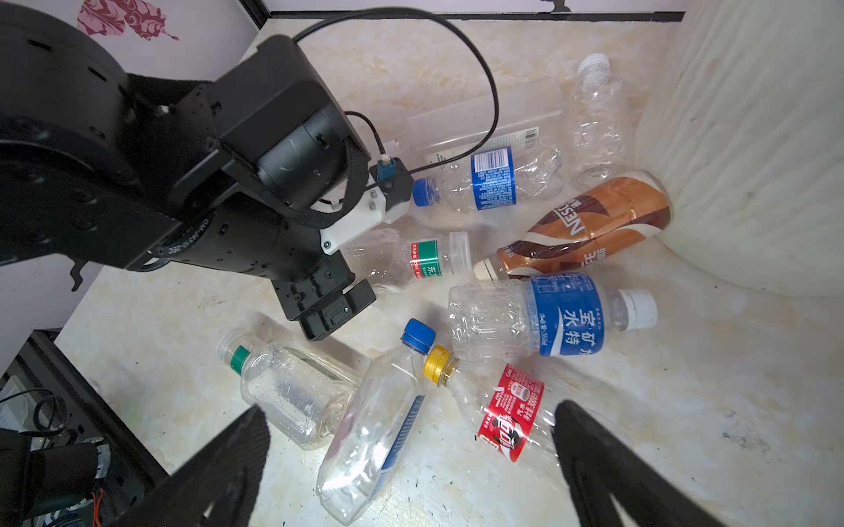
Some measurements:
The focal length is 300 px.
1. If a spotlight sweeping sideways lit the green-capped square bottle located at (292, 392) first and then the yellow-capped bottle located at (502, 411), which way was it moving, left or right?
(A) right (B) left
(A) right
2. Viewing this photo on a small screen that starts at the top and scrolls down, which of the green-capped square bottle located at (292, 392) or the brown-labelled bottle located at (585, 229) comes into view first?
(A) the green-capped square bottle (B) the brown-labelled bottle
(B) the brown-labelled bottle
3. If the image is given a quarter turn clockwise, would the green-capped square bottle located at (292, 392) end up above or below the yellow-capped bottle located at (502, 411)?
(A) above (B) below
(A) above
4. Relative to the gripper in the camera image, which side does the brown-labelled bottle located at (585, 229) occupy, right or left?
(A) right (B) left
(A) right
